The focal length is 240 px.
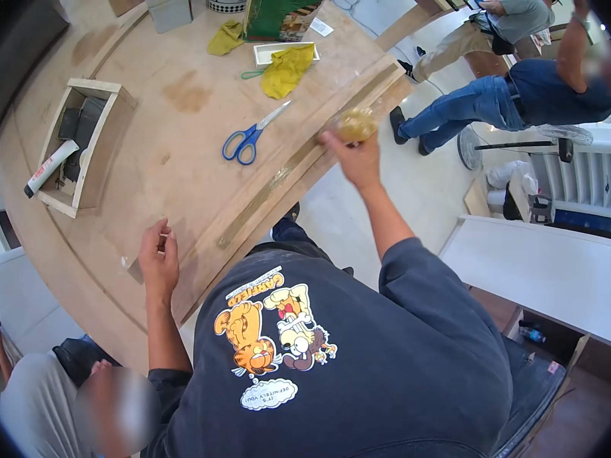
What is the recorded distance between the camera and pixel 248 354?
236 mm

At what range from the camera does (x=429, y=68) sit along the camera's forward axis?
4.236 feet

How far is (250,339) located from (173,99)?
526 millimetres

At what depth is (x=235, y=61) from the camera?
44.7 centimetres

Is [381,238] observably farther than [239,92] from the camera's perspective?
No

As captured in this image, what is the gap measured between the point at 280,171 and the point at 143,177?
31.9 cm

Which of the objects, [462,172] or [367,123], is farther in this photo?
[462,172]

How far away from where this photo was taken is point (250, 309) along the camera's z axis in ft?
0.92

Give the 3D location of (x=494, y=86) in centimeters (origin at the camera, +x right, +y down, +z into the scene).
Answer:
(82.4, -62.6, 62.8)

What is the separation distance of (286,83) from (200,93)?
8.16 inches

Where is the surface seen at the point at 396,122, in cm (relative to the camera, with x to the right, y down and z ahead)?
(62.7, -73.5, 142.0)

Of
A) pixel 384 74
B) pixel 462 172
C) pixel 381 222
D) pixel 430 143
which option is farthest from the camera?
pixel 462 172

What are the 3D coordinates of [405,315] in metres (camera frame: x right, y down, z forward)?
(0.121, 0.104, 0.251)

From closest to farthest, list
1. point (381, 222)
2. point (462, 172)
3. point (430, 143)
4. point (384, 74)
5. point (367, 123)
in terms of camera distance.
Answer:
point (367, 123) → point (381, 222) → point (384, 74) → point (430, 143) → point (462, 172)

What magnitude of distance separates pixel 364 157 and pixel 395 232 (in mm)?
143

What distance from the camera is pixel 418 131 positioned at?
1301 millimetres

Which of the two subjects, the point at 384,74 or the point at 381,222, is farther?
the point at 384,74

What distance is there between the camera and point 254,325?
0.26 metres

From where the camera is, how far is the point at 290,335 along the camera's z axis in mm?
251

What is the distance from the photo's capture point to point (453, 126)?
122.3 centimetres

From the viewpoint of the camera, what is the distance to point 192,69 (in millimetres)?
425

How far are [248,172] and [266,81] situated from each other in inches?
9.03

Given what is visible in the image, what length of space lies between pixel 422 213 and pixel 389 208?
4.793 ft
